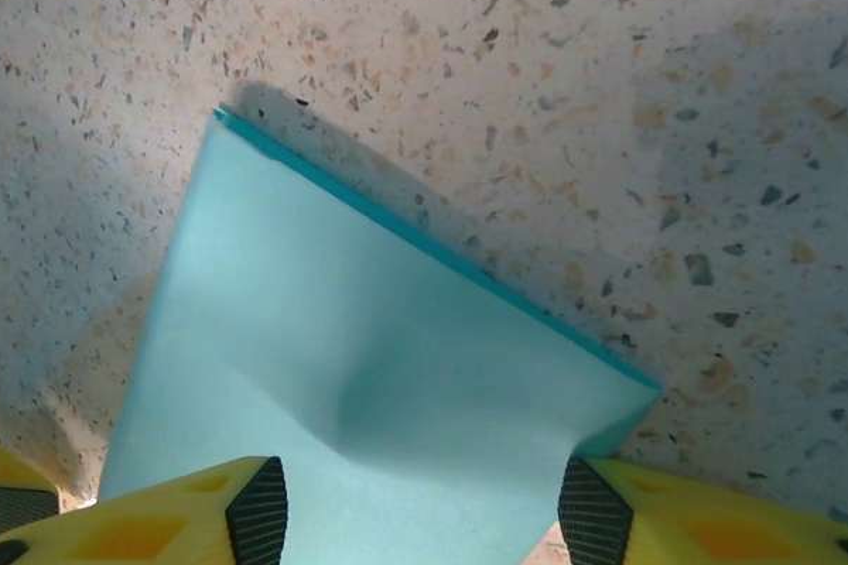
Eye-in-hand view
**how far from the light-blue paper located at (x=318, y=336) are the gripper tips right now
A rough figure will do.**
About 3 centimeters straight-line.

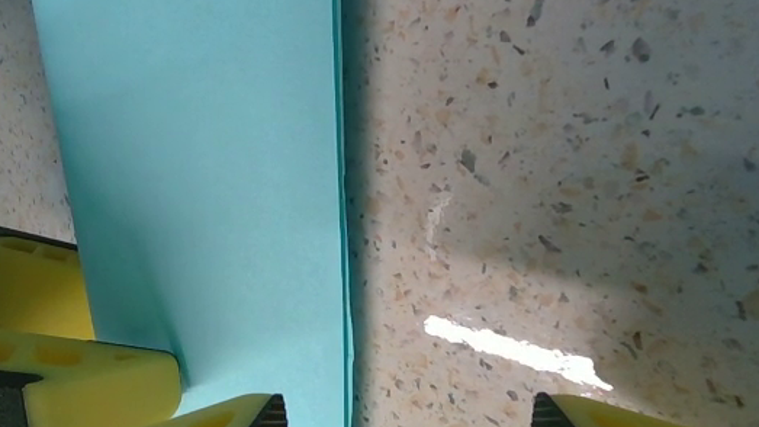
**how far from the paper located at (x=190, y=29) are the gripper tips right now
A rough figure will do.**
About 9 centimeters straight-line.

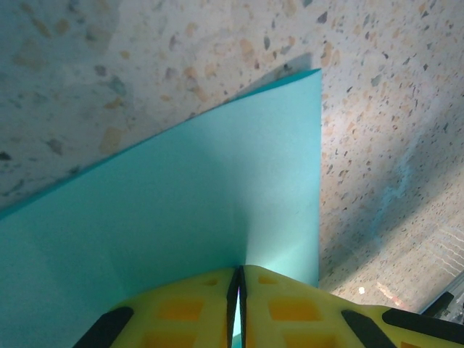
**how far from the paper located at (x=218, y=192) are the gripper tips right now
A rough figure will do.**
About 4 centimeters straight-line.

